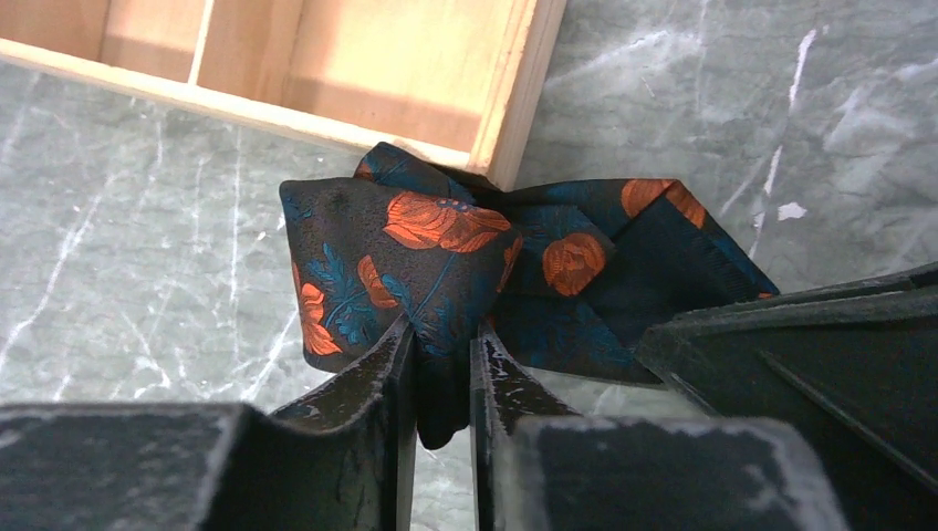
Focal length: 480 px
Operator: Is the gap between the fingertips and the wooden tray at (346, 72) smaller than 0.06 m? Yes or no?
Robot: No
